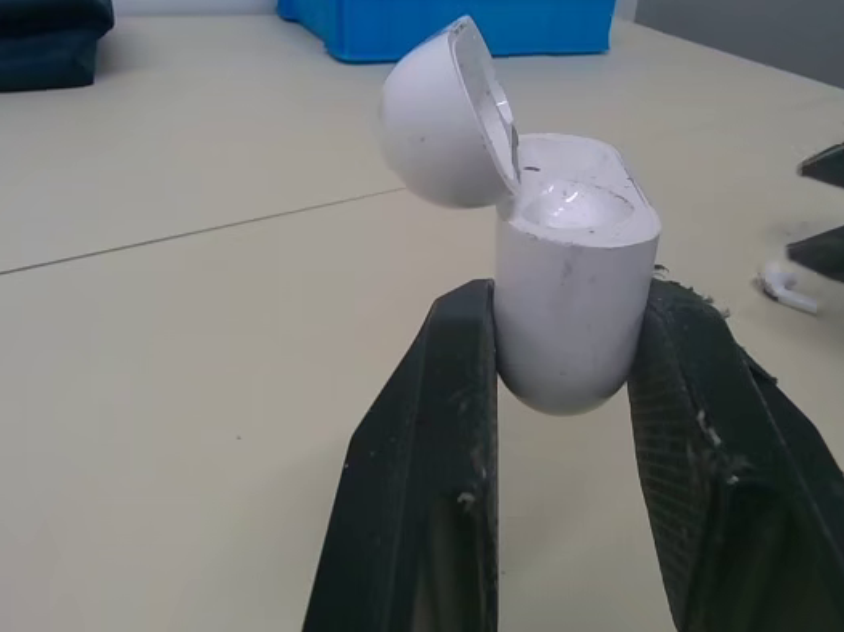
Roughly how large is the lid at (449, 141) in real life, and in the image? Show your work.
Real size ≈ 2.0 cm
Opposite edges: (418, 47), (471, 206)
Size in the image = √((471 − 418)² + (206 − 47)²) = 168 px
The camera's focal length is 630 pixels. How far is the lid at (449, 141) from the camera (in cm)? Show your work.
Distance from the camera = focal length × real size / size in the image = 630 × 2.0 / 168 = 7.5 cm
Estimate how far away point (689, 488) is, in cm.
6.4
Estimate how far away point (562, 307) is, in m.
0.075
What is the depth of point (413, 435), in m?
0.063
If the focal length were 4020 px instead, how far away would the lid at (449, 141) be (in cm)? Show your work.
Distance from the camera = focal length × real size / size in the image = 4020 × 2.0 / 168 = 47.9 cm
